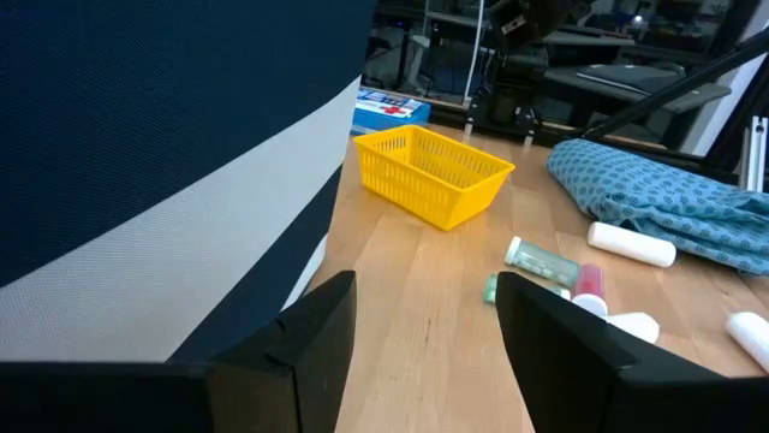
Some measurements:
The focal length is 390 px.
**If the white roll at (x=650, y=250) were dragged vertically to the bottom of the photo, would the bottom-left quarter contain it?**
no

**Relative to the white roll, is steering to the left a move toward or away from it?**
away from

